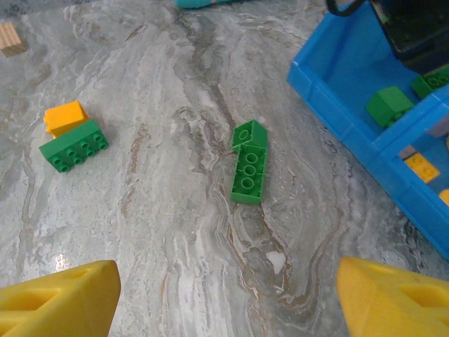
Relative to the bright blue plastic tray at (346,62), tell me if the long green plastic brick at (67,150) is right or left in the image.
left
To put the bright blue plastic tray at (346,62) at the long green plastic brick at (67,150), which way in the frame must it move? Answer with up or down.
down
